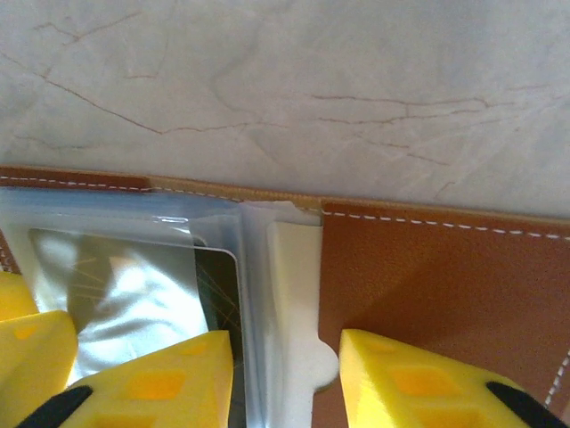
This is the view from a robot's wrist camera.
**Describe the move, relative to the hand, that would put the fingertips at the brown cover seen at x=468, y=285.**
Right 4.0 centimeters, up 2.5 centimeters, back 0.6 centimeters

